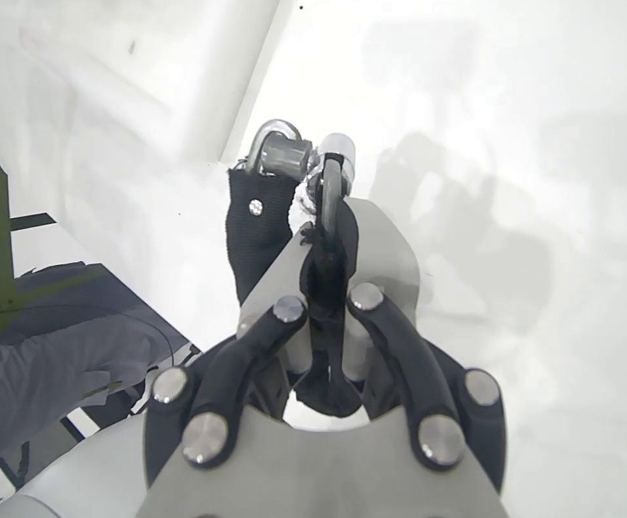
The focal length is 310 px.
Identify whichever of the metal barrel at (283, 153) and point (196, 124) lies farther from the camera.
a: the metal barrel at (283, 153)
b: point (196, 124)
b

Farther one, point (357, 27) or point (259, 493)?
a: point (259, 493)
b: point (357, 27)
b

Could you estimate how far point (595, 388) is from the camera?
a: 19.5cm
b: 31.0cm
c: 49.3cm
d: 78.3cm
a

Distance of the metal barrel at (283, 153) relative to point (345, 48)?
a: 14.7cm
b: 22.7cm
a

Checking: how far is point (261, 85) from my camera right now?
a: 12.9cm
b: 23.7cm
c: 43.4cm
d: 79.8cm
b

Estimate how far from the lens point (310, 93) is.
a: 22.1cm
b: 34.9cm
a

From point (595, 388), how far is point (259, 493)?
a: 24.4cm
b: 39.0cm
a

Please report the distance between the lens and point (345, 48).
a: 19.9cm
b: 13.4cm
a

